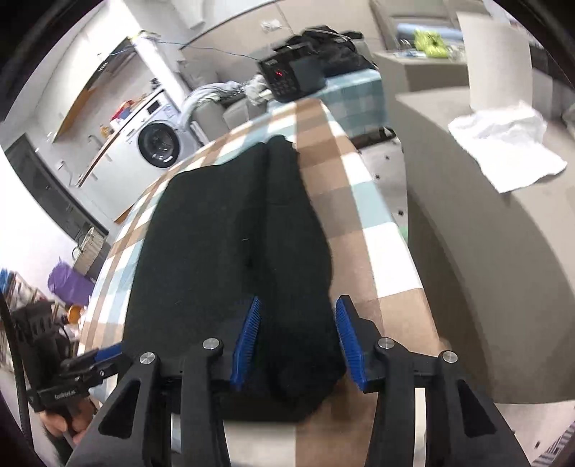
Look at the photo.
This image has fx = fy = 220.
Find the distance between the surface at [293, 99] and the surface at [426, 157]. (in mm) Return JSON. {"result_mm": 851}
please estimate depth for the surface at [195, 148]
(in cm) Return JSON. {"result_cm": 174.7}
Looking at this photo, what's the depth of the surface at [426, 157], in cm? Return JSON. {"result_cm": 23.5}
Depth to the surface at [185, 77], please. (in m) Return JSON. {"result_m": 1.339}
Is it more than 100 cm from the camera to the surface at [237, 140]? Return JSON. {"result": false}
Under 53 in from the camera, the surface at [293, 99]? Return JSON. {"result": true}
